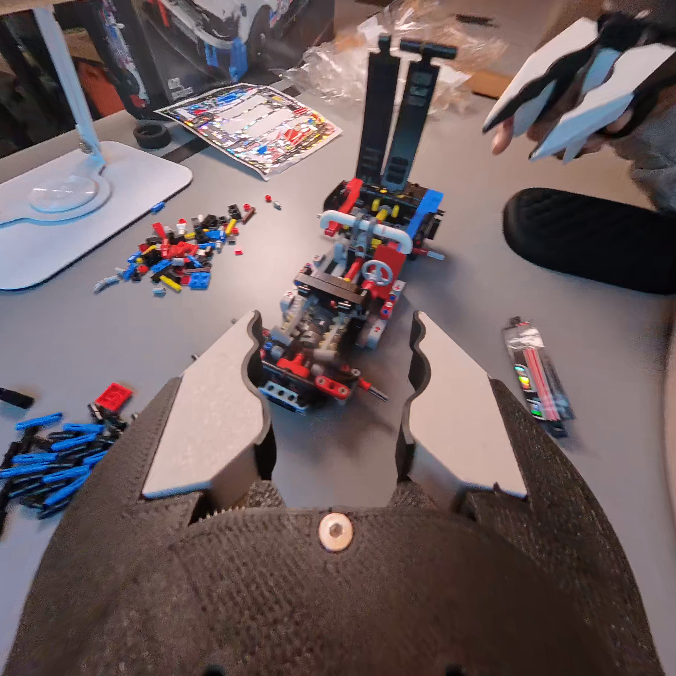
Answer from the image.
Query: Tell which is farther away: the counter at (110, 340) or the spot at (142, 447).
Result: the counter at (110, 340)
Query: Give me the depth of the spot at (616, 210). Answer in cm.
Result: 32 centimeters
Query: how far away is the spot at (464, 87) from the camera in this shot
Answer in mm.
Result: 507 millimeters
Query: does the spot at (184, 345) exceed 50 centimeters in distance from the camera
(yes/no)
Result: no
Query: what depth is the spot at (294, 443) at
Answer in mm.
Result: 193 millimeters
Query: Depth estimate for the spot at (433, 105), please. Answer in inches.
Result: 18 inches
